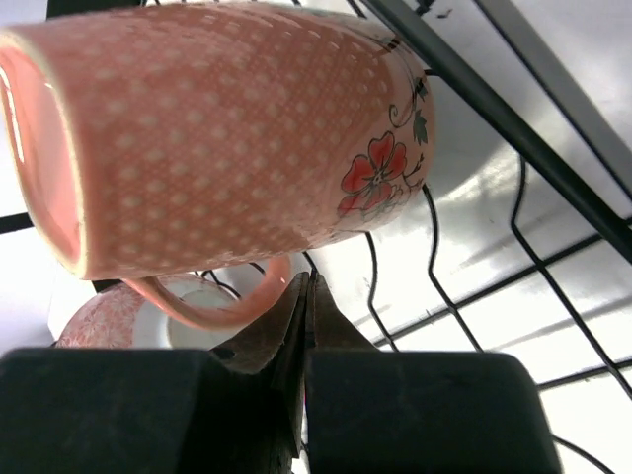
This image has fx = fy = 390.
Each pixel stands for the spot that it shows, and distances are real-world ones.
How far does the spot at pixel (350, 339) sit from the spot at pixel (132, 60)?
0.072 meters.
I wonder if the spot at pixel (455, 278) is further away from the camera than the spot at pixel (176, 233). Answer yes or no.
Yes.
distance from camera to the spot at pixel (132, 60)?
0.074 meters.
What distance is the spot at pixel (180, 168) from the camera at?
0.077 meters.
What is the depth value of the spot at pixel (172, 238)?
0.083 meters.
